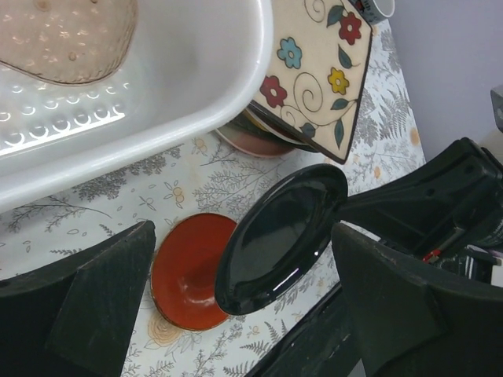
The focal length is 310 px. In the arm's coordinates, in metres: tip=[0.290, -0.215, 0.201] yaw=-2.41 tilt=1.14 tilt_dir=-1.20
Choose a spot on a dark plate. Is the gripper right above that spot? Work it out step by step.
Dark plate: pixel (281, 236)
Going straight down, the gripper lands at: (127, 230)
Gap right in the image ≈ 0.101 m
Gap up in the image ≈ -0.004 m
Image right, in the arm's axes = (cos(yaw), sin(yaw)) = (cos(-2.41), sin(-2.41)) = (-0.744, -0.668)
Image up, in the arm's axes = (-sin(yaw), cos(yaw)) = (0.668, -0.744)
Move = gap right × image right + gap up × image up = 0.101 × (-0.744, -0.668) + (-0.004) × (0.668, -0.744) = (-0.078, -0.064) m
Goal = tip + move = (0.290, -0.215) + (-0.078, -0.064) = (0.212, -0.279) m
Length of the move = √((-0.078)² + (-0.064)²) = 0.101 m
Lined up (within 0.02 m)? 0.101 ≥ 0.02, so no
